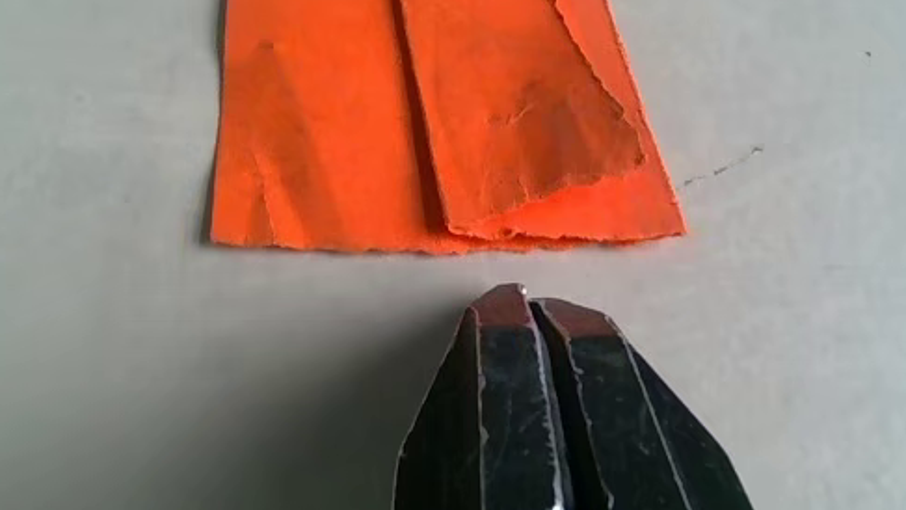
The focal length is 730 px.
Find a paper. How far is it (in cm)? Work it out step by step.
Location: (430, 93)
Edge pixels: (226, 32), (609, 12)
Size in pixels = √((609 - 226)² + (32 - 12)²) = 384 px
Actual size ≈ 7.3 cm
Distance = focal length × actual size / size in pixels = 730 × 7.3 / 384 = 13.9 cm
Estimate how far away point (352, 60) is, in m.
0.131
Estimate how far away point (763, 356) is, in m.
0.111
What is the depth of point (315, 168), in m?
0.117
